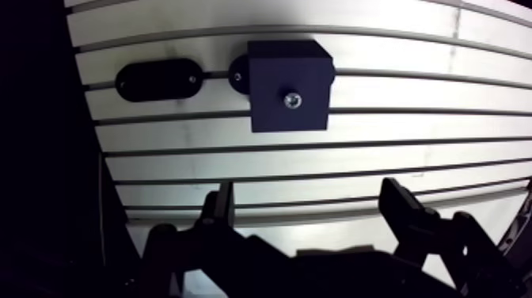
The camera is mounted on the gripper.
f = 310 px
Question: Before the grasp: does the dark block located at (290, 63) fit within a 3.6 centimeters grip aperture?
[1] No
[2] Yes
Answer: 1

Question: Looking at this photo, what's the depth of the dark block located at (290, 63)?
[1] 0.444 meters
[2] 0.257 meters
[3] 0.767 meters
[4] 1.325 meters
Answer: 2

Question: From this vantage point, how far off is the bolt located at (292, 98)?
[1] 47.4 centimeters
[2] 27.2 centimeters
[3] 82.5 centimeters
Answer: 2

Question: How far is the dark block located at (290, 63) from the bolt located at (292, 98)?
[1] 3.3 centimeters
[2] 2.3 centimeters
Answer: 1

